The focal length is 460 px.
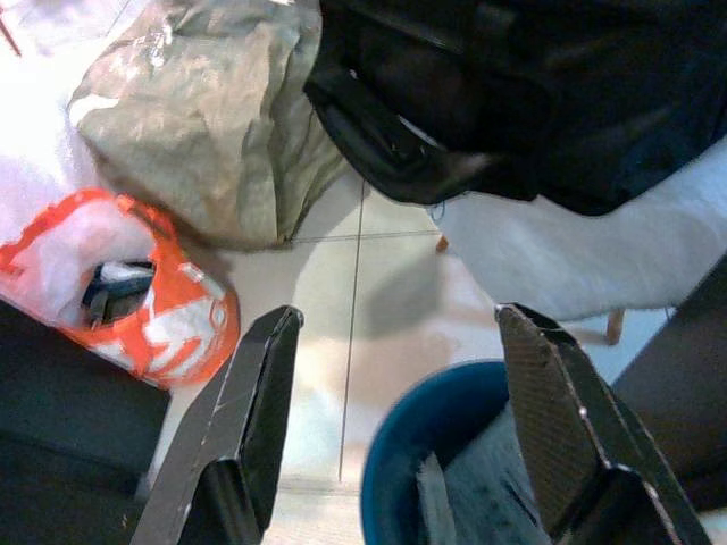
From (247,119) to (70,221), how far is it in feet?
1.205

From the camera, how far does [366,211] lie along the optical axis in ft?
3.592

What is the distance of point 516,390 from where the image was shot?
0.336ft

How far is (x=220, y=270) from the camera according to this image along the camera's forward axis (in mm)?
1076

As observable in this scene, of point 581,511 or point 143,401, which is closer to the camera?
point 581,511

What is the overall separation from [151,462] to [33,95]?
0.715m

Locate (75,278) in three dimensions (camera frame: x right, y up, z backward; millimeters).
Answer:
(-556, -16, -889)

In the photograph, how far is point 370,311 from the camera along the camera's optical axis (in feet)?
3.109

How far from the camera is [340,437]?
0.824 metres

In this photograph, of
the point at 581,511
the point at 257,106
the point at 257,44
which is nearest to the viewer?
the point at 581,511

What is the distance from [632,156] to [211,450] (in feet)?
1.565

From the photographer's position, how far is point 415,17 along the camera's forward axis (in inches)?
18.03

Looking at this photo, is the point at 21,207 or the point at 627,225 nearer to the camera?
the point at 627,225

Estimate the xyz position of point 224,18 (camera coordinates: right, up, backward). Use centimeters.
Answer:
(-29.7, 53.1, -97.7)

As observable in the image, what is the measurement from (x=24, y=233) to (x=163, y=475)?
2.945ft

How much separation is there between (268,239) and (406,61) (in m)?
0.438

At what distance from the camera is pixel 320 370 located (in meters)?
0.898

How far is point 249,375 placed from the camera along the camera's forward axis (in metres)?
0.081

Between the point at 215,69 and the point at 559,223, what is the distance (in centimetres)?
73.8

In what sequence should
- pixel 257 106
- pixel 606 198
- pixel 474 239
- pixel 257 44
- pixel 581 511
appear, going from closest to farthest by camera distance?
pixel 581 511 < pixel 606 198 < pixel 474 239 < pixel 257 106 < pixel 257 44

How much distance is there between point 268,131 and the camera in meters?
0.787

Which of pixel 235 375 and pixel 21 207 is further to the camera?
pixel 21 207

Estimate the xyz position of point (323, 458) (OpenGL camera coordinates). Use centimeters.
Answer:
(-7.4, -32.8, -81.1)
